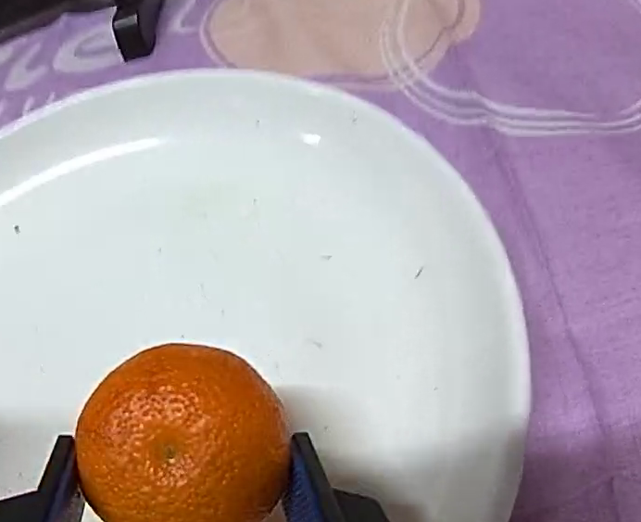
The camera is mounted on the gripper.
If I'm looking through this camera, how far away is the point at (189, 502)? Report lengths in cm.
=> The camera is 9 centimeters from the point at (189, 502).
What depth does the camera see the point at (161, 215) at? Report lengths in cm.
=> Approximately 20 centimeters.
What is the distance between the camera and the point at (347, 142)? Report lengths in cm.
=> Looks like 18 centimeters.
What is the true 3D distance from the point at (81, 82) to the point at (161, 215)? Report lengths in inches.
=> About 6 inches, straight-line.
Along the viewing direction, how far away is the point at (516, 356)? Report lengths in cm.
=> About 12 centimeters.
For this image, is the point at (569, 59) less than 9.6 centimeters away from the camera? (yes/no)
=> no
